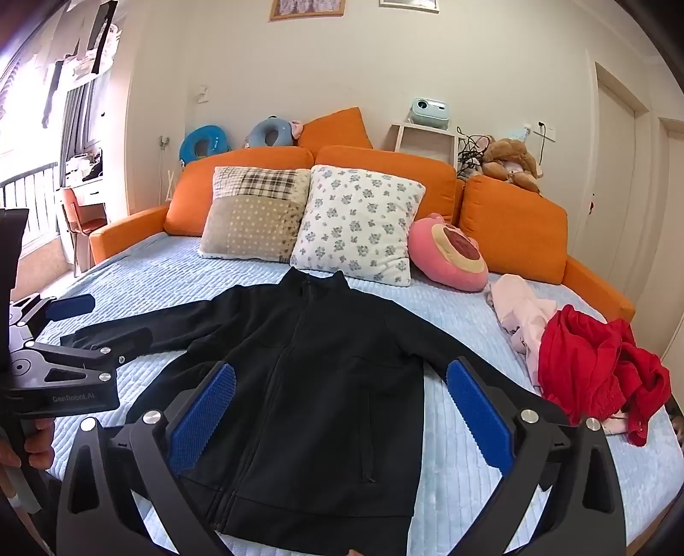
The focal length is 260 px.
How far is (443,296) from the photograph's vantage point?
30.55 inches

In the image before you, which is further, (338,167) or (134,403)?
(338,167)

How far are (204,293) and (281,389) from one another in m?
0.44

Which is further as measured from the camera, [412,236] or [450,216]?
[450,216]

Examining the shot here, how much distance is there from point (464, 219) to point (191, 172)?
1303mm

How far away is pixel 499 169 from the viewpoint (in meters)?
0.96

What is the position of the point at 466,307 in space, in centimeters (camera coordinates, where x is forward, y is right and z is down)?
(72.1, 37.3, 7.5)

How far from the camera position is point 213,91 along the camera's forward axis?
1105 millimetres

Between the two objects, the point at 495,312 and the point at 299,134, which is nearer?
the point at 495,312

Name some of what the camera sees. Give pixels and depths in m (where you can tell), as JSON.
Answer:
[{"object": "round pink cushion", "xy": [453, 252], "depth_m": 0.787}, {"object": "pale pink garment", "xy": [522, 317], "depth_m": 0.509}, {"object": "red garment", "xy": [594, 377]}]

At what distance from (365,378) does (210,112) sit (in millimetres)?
1625

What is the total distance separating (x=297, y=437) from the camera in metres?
0.31

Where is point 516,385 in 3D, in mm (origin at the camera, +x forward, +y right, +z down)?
(388, 330, 194)

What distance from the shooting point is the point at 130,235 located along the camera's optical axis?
0.87 meters

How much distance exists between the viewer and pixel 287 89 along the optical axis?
1.09m

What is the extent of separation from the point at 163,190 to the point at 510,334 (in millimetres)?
1840

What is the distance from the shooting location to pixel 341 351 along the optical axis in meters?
0.47

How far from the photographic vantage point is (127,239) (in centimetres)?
84.7
